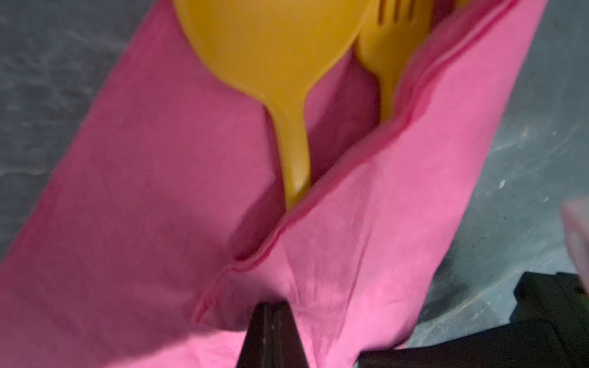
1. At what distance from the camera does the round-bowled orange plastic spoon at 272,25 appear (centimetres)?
5.1 cm.
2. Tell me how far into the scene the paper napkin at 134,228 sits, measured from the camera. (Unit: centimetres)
6.2 cm.
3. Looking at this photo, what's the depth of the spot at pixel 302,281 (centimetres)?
8.6 cm.
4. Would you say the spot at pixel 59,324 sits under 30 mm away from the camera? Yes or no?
No.
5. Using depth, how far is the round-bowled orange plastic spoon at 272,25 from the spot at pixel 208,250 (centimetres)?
5.6 cm.
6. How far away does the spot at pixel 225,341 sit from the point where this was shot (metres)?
0.091 m.
